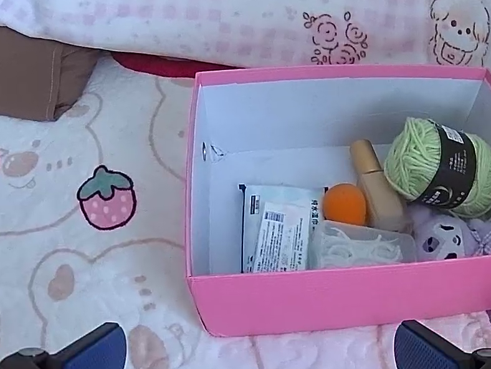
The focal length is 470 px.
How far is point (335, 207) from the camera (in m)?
0.407
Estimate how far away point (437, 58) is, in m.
0.509
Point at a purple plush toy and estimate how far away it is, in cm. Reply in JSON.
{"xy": [457, 237], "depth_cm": 37.1}
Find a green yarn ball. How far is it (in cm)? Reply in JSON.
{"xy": [448, 168], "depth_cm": 36.5}
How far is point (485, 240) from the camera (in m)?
0.362
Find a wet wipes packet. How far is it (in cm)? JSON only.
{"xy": [276, 234], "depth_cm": 37.5}
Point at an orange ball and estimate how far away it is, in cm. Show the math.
Position in the image: (345, 203)
Edges: (322, 199), (367, 207)
Size in the image = sqrt((367 - 322)^2 + (207 - 199)^2) = 46 px
Real size ≈ 4.1 cm
Distance = focal length * real size / size in the image = 470 * 4.1 / 46 = 41.9 cm
